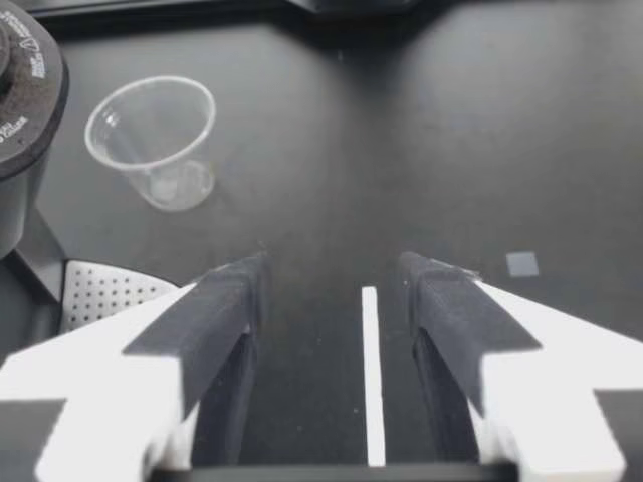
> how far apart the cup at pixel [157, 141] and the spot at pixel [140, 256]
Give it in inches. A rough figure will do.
~4 in
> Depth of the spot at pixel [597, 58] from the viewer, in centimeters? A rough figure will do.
54 cm or so.
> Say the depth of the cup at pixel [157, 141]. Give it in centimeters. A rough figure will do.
Depth: 50 cm.
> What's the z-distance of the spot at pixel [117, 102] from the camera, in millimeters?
460 mm, roughly.
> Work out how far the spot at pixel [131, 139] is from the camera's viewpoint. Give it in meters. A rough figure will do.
Somewhere near 0.48 m.
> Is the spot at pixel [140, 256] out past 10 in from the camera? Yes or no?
yes
